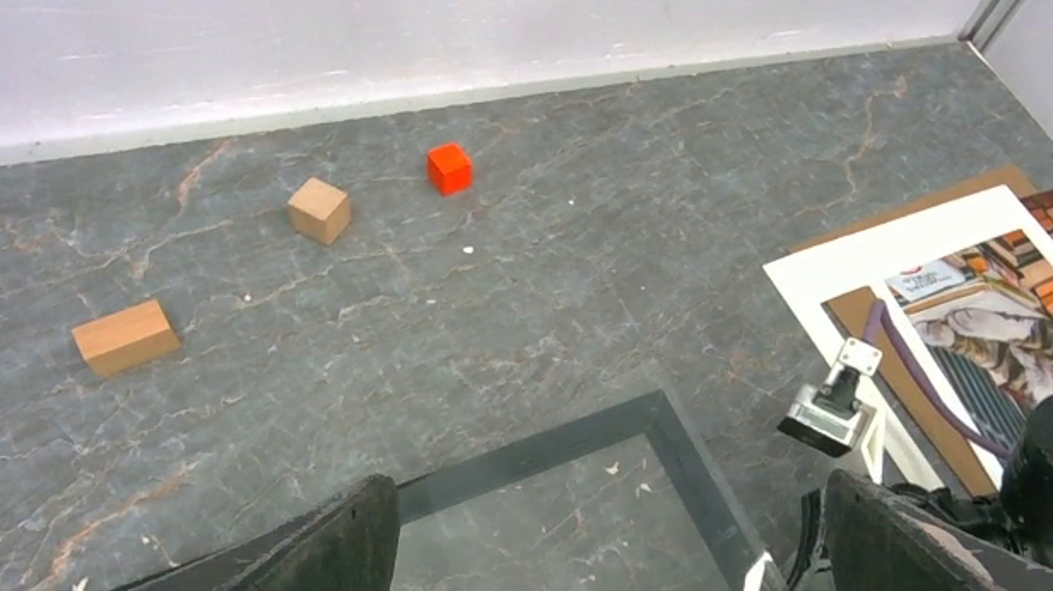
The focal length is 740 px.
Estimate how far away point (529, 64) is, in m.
0.650
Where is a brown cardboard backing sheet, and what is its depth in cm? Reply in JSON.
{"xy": [850, 306], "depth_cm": 60.9}
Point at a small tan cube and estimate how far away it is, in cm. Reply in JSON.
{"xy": [317, 204], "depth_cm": 51.5}
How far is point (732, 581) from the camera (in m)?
0.482
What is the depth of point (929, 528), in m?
0.108
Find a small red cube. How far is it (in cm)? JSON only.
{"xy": [448, 164], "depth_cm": 56.3}
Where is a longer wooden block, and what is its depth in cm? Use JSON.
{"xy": [120, 340], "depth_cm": 44.7}
